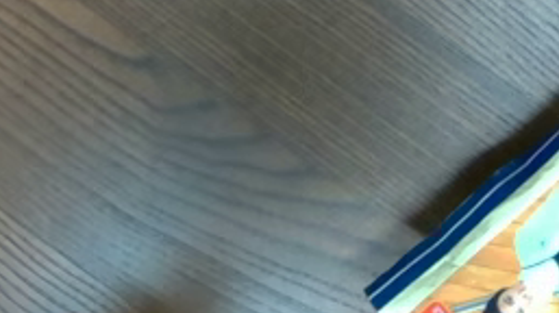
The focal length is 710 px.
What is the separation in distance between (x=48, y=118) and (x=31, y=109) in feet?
0.035

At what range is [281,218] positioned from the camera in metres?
0.372

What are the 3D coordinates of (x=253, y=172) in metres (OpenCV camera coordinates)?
(-0.013, 0.007, 0.369)

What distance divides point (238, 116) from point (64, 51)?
97 millimetres

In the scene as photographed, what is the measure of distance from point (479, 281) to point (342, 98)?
4.28 inches

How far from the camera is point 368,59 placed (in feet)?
1.136

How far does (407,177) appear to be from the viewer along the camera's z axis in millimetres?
357

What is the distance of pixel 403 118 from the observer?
351 mm

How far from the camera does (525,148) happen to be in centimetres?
34.5

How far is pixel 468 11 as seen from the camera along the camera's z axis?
1.096 ft

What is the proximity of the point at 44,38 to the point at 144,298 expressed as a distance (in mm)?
149

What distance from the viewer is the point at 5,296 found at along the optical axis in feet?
1.330

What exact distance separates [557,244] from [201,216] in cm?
17.7

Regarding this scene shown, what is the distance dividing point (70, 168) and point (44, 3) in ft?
0.289

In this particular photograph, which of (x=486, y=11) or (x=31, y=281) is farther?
(x=31, y=281)

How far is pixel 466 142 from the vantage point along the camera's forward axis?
0.349 m

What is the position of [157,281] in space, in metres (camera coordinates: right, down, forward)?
(-0.064, 0.065, 0.390)

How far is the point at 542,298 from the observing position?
305 millimetres

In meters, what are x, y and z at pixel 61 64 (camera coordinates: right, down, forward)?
(-0.113, -0.049, 0.370)
